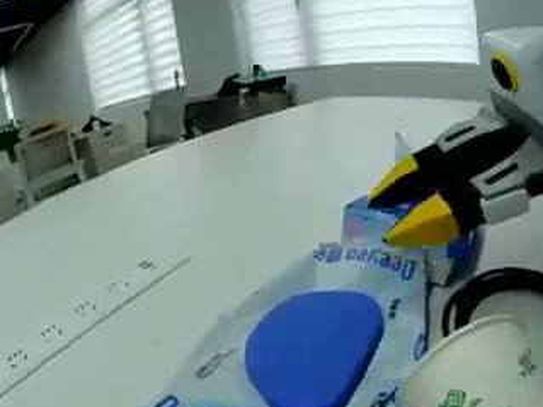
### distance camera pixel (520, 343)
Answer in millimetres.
116 millimetres

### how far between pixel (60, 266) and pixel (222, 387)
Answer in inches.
12.8 inches

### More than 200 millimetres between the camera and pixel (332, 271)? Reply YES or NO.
YES

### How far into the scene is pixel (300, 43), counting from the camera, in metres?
2.297 metres

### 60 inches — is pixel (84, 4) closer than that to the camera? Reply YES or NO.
NO

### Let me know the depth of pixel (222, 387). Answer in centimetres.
18.2 centimetres

